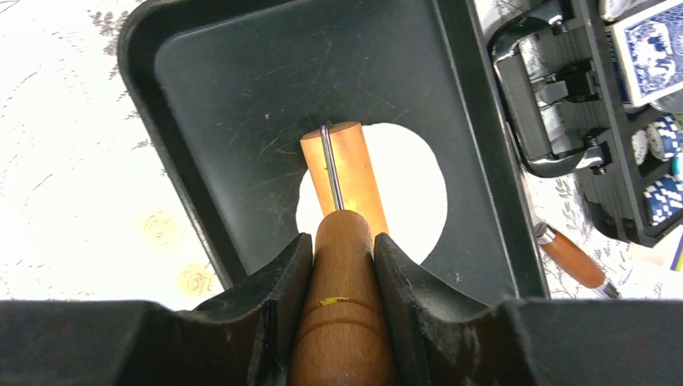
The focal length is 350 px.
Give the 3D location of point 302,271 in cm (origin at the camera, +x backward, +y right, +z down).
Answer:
(-10.8, -1.3, 2.3)

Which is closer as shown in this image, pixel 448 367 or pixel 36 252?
pixel 448 367

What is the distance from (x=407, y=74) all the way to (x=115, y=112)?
20.4 centimetres

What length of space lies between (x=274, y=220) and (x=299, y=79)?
0.337ft

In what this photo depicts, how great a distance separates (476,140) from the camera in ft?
0.973

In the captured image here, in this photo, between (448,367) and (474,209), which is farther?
(474,209)

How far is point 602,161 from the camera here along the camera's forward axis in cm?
28.8

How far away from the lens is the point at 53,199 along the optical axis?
211 mm

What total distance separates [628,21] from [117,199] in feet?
1.242

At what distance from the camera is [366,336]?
8.5 cm

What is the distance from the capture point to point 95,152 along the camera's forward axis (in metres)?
0.214

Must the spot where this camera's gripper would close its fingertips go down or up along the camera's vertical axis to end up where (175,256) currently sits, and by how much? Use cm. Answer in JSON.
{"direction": "down", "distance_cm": 2.2}

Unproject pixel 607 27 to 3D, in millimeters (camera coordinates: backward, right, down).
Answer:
(-262, 200, -129)

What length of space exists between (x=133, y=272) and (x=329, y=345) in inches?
7.98

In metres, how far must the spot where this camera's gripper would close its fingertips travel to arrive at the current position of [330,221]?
0.012

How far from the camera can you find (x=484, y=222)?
310 mm

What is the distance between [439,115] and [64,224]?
274 mm

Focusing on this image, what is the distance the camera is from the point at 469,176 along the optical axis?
0.983 ft

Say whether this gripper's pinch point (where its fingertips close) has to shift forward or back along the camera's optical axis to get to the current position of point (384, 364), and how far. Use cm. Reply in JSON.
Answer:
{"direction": "back", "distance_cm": 6.8}

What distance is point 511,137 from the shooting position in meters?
0.289

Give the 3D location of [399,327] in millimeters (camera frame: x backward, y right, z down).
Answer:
(-75, 12, 28)

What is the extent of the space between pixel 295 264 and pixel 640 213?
337 mm

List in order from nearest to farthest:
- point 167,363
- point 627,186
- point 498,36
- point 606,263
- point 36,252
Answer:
point 167,363 < point 36,252 < point 498,36 < point 627,186 < point 606,263

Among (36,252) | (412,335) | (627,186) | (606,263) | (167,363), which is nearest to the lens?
(167,363)

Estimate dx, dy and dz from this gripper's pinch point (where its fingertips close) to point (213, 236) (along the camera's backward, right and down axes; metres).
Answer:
(-0.081, -0.086, 0.008)

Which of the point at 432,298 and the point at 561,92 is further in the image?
the point at 561,92

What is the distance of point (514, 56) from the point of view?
0.272 meters
